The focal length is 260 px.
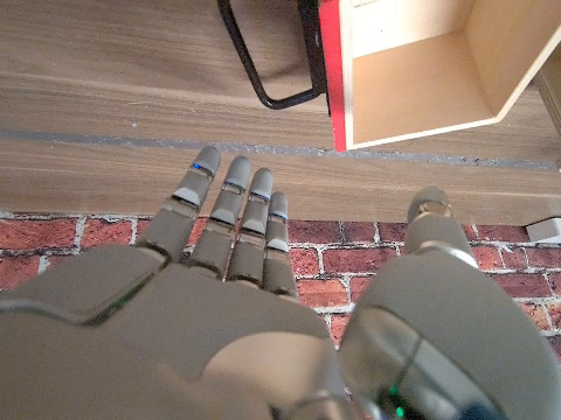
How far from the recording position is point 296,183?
1.488 ft

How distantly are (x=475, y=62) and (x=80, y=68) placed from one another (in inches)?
13.52

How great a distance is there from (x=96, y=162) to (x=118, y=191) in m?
0.090

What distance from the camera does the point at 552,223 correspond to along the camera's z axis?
2.104 ft

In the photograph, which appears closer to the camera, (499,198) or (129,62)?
(129,62)

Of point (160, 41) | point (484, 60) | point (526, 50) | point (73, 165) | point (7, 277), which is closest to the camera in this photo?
point (526, 50)

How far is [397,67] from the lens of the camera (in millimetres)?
226

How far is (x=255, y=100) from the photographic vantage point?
286mm

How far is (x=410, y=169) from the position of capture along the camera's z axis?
42.3cm

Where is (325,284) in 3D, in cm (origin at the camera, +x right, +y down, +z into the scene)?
(10.1, 15.4, 57.4)

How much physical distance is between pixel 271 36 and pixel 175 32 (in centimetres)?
7.9

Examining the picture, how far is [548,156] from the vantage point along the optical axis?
395 mm

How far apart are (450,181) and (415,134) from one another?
12.74 inches

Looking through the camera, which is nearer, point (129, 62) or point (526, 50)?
point (526, 50)

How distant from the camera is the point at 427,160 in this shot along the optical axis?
1.312 ft

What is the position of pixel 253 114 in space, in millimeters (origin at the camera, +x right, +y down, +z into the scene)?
(-31, -101, 305)

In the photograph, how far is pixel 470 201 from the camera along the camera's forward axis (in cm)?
53.6

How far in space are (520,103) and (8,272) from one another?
845 mm

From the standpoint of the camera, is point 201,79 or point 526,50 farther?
point 201,79

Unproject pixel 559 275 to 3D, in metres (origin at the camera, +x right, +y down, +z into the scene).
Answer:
(0.736, 0.162, 0.672)

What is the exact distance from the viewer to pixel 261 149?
0.363 m

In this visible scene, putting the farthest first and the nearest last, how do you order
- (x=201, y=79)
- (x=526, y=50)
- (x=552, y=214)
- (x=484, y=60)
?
(x=552, y=214), (x=201, y=79), (x=484, y=60), (x=526, y=50)

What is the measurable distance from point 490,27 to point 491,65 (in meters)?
0.024
